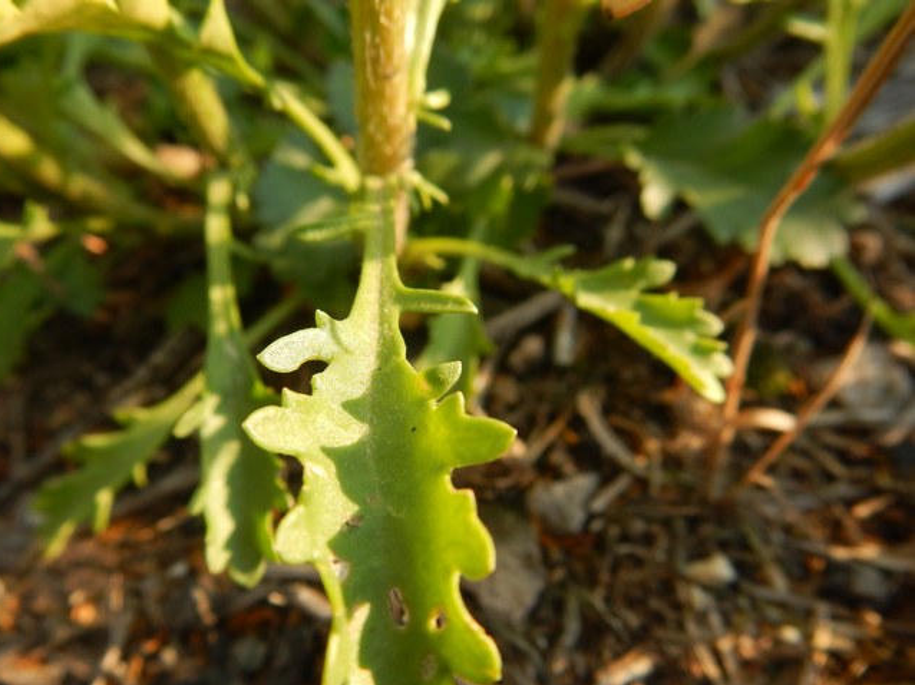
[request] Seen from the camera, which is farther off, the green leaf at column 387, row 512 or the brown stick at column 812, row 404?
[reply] The brown stick, it's more distant.
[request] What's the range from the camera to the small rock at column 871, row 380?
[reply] Its depth is about 19.2 cm.
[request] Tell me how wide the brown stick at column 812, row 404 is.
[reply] Approximately 0.2 cm.
